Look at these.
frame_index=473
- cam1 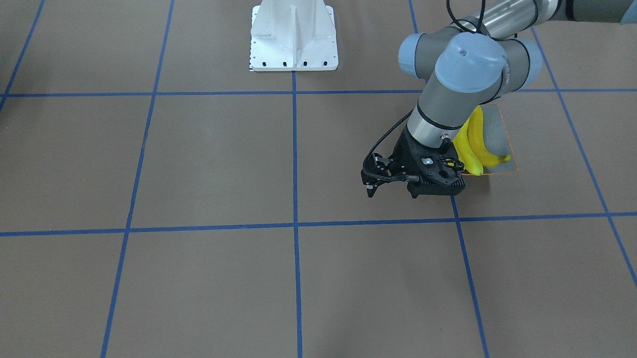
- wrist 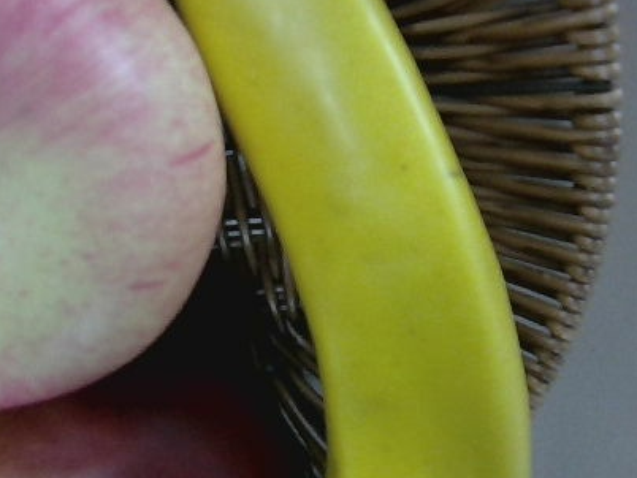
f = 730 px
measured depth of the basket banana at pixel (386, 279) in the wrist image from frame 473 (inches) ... 4.6
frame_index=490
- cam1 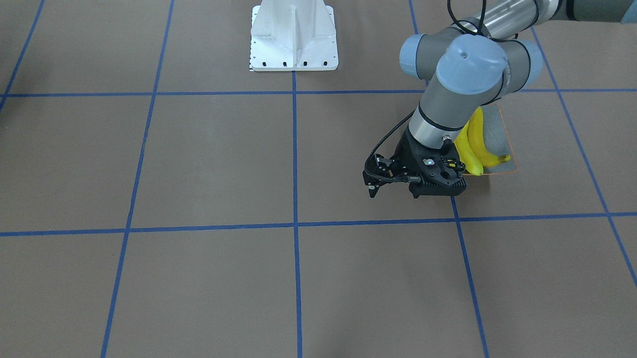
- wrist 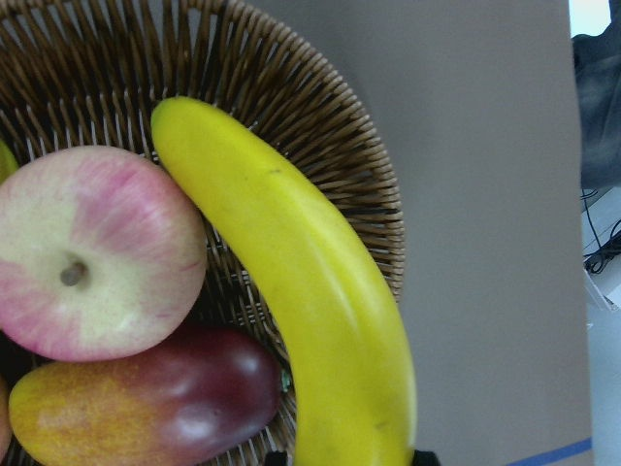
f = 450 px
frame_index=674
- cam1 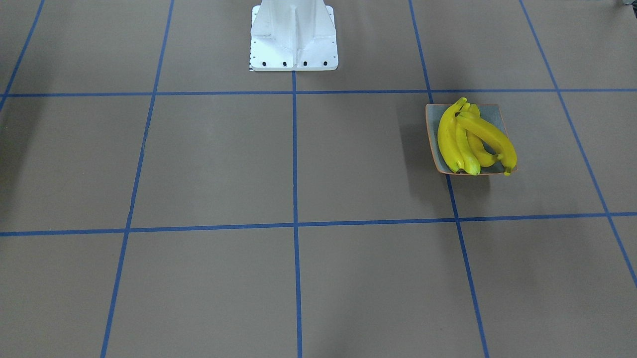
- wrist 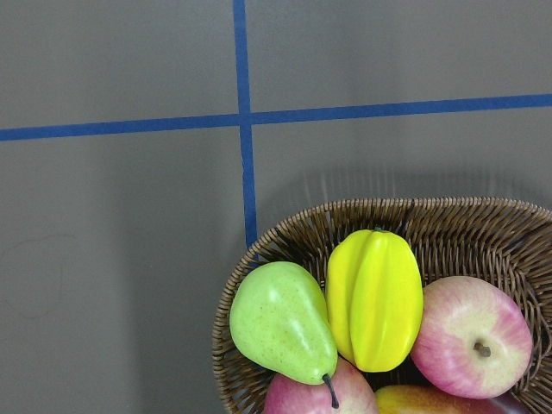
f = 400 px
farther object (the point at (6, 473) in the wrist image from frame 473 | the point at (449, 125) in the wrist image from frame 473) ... point at (449, 125) in the wrist image from frame 473
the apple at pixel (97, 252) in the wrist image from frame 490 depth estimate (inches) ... 6.3
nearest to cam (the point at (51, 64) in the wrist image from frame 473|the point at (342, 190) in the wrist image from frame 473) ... point at (51, 64) in the wrist image from frame 473
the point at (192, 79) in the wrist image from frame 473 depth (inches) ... 4.2
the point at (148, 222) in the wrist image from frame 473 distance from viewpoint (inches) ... 4.0
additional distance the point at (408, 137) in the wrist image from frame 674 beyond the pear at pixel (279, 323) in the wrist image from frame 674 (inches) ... 2.8
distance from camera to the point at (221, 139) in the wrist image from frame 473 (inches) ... 4.4
